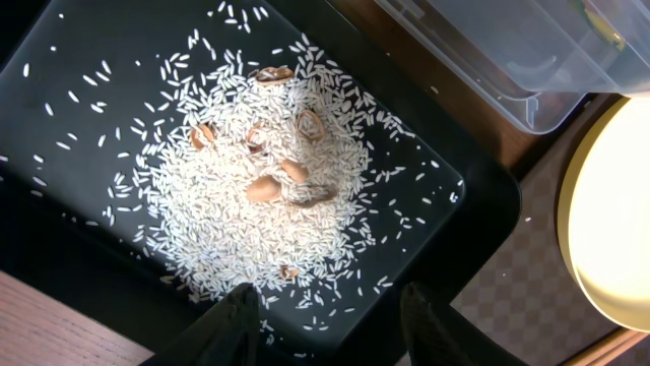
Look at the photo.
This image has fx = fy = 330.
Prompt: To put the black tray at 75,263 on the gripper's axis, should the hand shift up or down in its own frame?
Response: down

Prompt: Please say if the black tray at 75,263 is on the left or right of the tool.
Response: left

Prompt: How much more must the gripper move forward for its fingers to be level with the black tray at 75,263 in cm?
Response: 6.4

